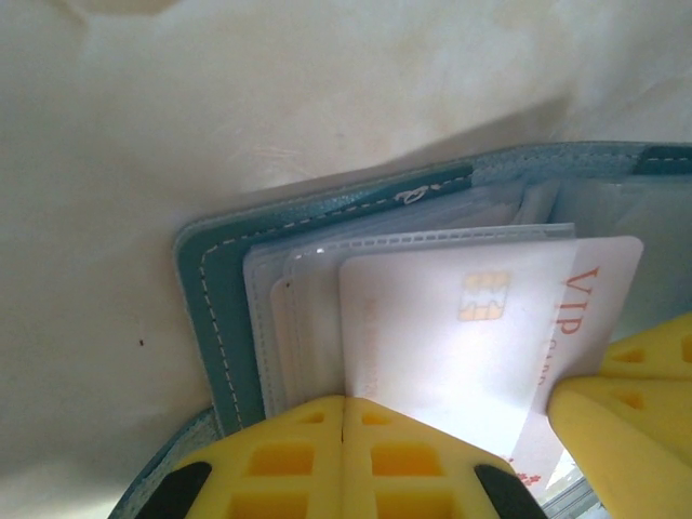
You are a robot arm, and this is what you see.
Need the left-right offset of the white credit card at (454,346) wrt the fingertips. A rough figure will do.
right 0.02 metres

